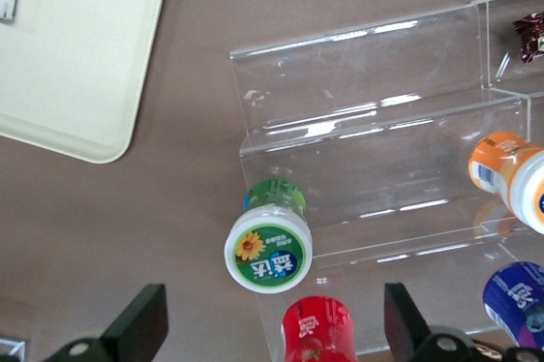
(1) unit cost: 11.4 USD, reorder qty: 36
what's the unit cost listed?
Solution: 11.4 USD
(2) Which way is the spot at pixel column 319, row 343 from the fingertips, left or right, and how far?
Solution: Roughly 0.8 in right for the spot at pixel column 319, row 343.
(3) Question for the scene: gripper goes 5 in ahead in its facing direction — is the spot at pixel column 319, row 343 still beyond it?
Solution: no
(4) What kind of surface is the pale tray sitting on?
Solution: a plain brownish-grey surface
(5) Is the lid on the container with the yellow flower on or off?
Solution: The lid is on.
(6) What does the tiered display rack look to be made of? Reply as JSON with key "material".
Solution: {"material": "clear plastic"}
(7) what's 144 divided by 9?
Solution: 16
